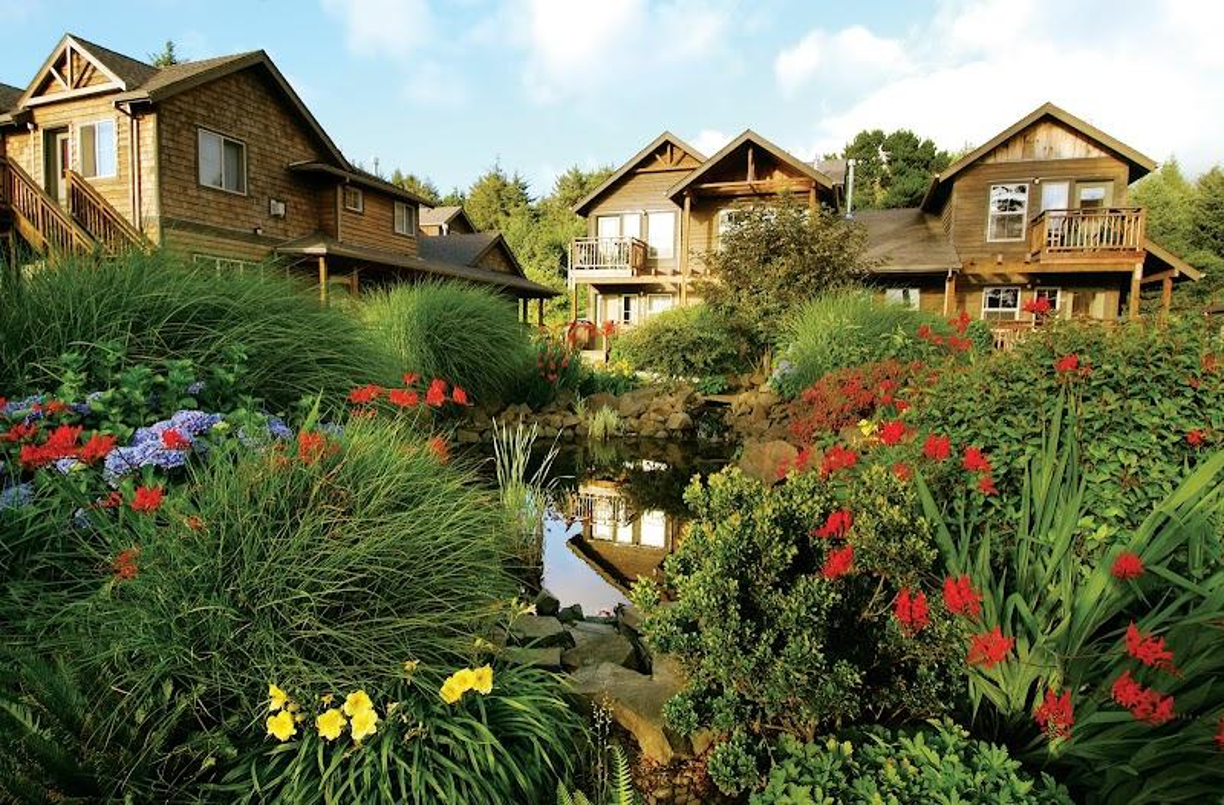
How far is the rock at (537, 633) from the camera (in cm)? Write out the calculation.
Edges: (509, 632), (572, 634)
Real size ≈ 27.4 cm
Apparent size = √((572 - 509)² + (634 - 632)²) = 63 px
Focal length ≈ 690 px
Depth = focal length × real size / apparent size = 690 × 27.4 / 63 = 300.1 cm
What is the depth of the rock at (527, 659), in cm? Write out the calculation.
Edges: (501, 657), (562, 659)
Real size ≈ 20.8 cm
Apparent size = √((562 - 501)² + (659 - 657)²) = 61 px
Depth = focal length × real size / apparent size = 690 × 20.8 / 61 = 235.3 cm
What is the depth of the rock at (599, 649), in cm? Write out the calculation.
Edges: (562, 656), (634, 652)
Real size ≈ 31.4 cm
Apparent size = √((634 - 562)² + (656 - 652)²) = 72 px
Depth = focal length × real size / apparent size = 690 × 31.4 / 72 = 300.9 cm
